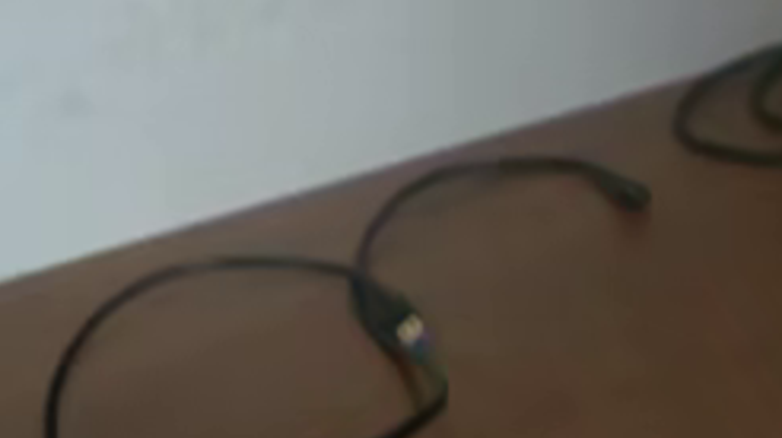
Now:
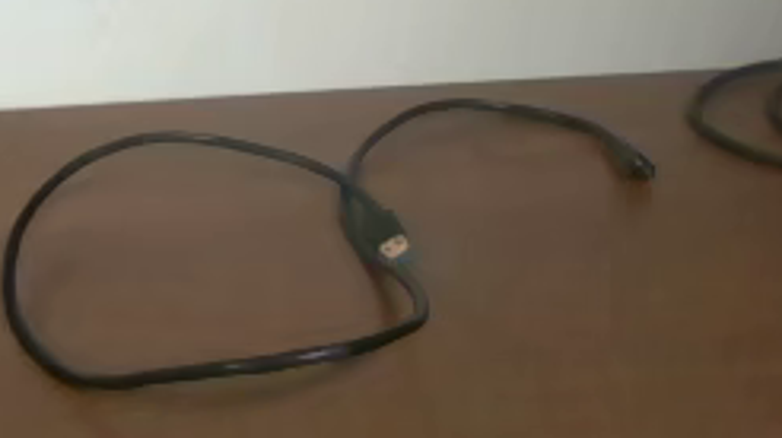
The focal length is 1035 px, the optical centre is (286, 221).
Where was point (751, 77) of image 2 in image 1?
[730, 78]
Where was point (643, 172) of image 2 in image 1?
[638, 199]
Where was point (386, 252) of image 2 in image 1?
[402, 335]
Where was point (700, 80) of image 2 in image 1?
[680, 91]
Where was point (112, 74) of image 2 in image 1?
[119, 217]
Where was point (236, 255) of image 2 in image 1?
[263, 370]
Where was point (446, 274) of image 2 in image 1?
[463, 346]
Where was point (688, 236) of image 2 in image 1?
[692, 253]
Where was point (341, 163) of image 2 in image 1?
[348, 256]
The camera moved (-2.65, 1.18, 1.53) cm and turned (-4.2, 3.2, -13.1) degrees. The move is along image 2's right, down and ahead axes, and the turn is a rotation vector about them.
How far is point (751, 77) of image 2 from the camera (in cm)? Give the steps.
In image 1: (730, 78)
Lens distortion: small
Without the rotation = (730, 78) rotated by (4.2, -3.2, 13.1) degrees = (696, 102)
Shift in x = 696 - 751 = -55 px
Pixels from centre = 696 - 286 = 410 px
Depth = (focal length × move right - pixels from centre × move ahead) / shift = (1035 × (-2.65) - 410 × 1.53) / (-55) = (-2742.75 - 627.3) / (-55) = -3370.05 / (-55) = 61.3 cm
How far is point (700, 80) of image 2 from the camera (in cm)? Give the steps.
In image 1: (680, 91)
Lens distortion: small
Without the rotation = (680, 91) rotated by (4.2, -3.2, 13.1) degrees = (646, 103)
Shift in x = 646 - 700 = -54 px
Pixels from centre = 646 - 286 = 360 px
Depth = (focal length × move right - pixels from centre × move ahead) / shift = (1035 × (-2.65) - 360 × 1.53) / (-54) = (-2742.75 - 550.8) / (-54) = -3293.55 / (-54) = 61.0 cm
